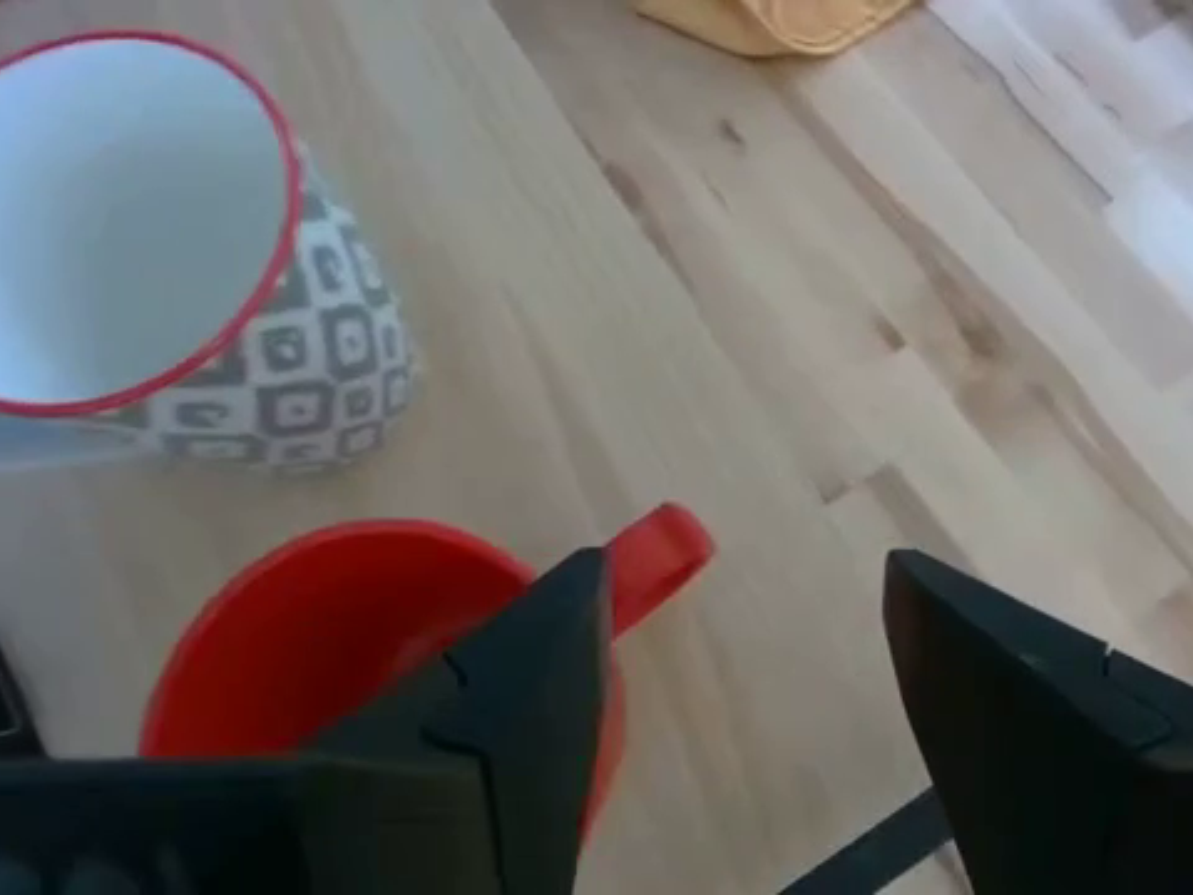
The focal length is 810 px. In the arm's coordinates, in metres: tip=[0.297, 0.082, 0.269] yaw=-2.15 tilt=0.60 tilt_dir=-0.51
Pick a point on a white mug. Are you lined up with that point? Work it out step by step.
White mug: at (152, 302)
Going straight down, the gripper lands at: (751, 617)
Gap right in the picture ~ -0.125 m
Gap up in the picture ~ 0.060 m
Picture right, in the arm's axes = (cos(yaw), sin(yaw)) = (cos(-2.15), sin(-2.15)) = (-0.547, -0.837)
Picture up, in the arm's axes = (-sin(yaw), cos(yaw)) = (0.837, -0.547)
Move = gap right * picture right + gap up * picture up = -0.125 * (-0.547, -0.837) + 0.060 * (0.837, -0.547) = (0.119, 0.072) m
New position = tip + move = (0.297, 0.082) + (0.119, 0.072) = (0.416, 0.154) m
Length of the move = sqrt(0.119**2 + 0.072**2) = 0.139 m
Lined up (within 0.02 m)? 0.139 >= 0.02, so no
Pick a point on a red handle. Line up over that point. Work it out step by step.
Red handle: at (659, 550)
Going straight down, the gripper lands at: (751, 617)
Gap right in the picture ~ -0.020 m
Gap up in the picture ~ 0.011 m
Picture right, in the arm's axes = (cos(yaw), sin(yaw)) = (cos(-2.15), sin(-2.15)) = (-0.547, -0.837)
Picture up, in the arm's axes = (-sin(yaw), cos(yaw)) = (0.837, -0.547)
Move = gap right * picture right + gap up * picture up = -0.020 * (-0.547, -0.837) + 0.011 * (0.837, -0.547) = (0.020, 0.011) m
New position = tip + move = (0.297, 0.082) + (0.020, 0.011) = (0.317, 0.093) m
Length of the move = sqrt(0.020**2 + 0.011**2) = 0.023 m
Lined up to begin with (within 0.02 m)? 0.023 >= 0.02, so no
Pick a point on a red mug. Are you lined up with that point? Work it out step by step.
Red mug: at (366, 595)
Going straight down, the gripper lands at: (751, 617)
Gap right in the picture ~ -0.089 m
Gap up in the picture ~ 0.003 m
Picture right, in the arm's axes = (cos(yaw), sin(yaw)) = (cos(-2.15), sin(-2.15)) = (-0.547, -0.837)
Picture up, in the arm's axes = (-sin(yaw), cos(yaw)) = (0.837, -0.547)
Move = gap right * picture right + gap up * picture up = -0.089 * (-0.547, -0.837) + 0.003 * (0.837, -0.547) = (0.051, 0.073) m
New position = tip + move = (0.297, 0.082) + (0.051, 0.073) = (0.348, 0.155) m
Length of the move = sqrt(0.051**2 + 0.073**2) = 0.089 m
Lined up (within 0.02 m)? 0.089 >= 0.02, so no
